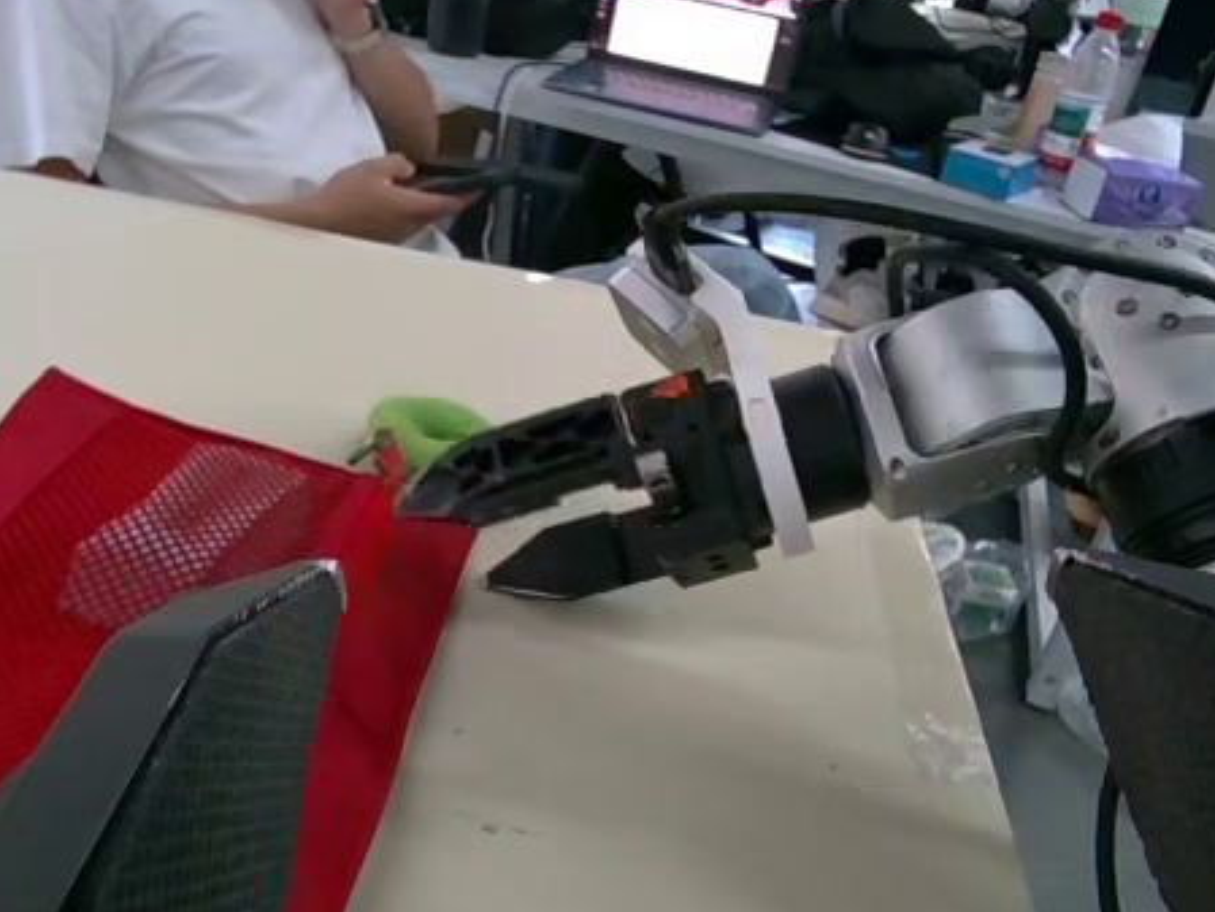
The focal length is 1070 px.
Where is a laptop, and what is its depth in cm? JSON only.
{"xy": [699, 9], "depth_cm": 154.2}
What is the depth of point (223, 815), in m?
0.074
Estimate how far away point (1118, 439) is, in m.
0.301
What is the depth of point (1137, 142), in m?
1.358
